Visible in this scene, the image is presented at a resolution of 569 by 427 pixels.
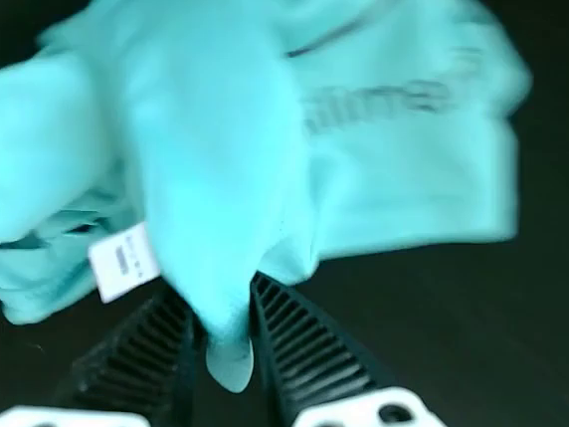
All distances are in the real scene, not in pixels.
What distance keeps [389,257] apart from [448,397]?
0.064 m

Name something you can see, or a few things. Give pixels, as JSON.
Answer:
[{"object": "crumpled teal shirt", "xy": [260, 131]}]

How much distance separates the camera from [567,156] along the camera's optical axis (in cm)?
18.8

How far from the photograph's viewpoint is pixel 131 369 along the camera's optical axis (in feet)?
0.290

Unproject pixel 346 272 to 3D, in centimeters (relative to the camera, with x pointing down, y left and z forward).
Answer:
(2.8, -2.9, 21.1)

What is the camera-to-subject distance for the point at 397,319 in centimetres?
20.2

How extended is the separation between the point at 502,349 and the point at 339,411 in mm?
139

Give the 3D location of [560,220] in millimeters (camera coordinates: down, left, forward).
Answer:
(3, -113, 186)

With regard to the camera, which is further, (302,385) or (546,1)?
(546,1)

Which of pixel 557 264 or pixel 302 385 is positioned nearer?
pixel 302 385

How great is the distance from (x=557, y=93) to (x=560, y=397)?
0.125 meters

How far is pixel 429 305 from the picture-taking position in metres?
0.198

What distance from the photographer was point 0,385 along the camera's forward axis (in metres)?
0.270

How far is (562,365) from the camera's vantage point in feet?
0.592

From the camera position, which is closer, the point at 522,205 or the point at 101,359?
the point at 101,359

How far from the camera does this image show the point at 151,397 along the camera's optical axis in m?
0.083

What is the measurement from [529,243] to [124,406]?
0.171 metres

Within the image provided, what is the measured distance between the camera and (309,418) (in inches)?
2.97
